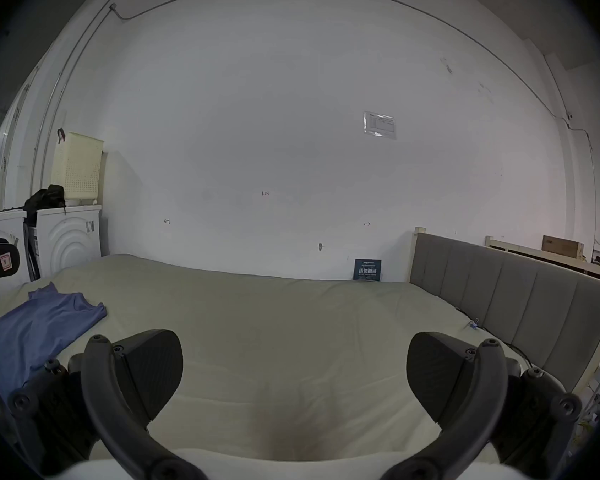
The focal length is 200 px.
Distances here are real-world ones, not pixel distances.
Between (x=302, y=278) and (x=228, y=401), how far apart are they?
0.906 meters

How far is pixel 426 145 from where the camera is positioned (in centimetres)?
110.2

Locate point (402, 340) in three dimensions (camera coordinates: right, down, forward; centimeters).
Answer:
(31.6, 31.4, 52.8)

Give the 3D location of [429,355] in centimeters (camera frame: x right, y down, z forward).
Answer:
(5.4, 4.9, 6.5)

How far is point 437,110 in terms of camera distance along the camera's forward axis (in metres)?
1.062

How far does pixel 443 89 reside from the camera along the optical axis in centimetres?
103.1

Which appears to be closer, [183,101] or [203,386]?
[203,386]

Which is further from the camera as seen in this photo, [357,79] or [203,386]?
[357,79]

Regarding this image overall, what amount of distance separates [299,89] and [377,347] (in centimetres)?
135.8

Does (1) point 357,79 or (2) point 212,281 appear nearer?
(2) point 212,281

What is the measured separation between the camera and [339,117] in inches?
41.72

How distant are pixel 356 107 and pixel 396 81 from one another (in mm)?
438

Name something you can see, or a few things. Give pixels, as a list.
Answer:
- blue shirt (41, 325)

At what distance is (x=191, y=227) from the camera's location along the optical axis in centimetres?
111.4

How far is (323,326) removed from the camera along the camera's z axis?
24.55 inches

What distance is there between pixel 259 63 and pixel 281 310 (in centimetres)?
145.1

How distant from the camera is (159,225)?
3.618ft

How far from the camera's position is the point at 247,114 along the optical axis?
40.52 inches
